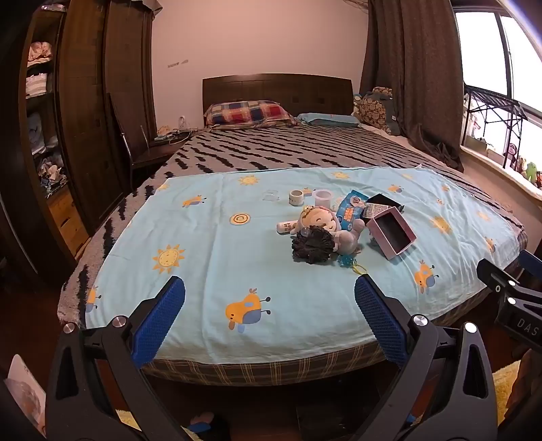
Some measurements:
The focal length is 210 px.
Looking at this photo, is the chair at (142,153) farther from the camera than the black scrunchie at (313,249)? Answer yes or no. yes
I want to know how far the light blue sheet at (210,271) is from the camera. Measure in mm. 306 millimetres
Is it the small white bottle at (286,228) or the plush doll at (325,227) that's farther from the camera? the small white bottle
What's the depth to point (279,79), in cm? 165 centimetres
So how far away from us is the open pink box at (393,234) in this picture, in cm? 32 centimetres
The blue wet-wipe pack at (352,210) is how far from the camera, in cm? 37 centimetres
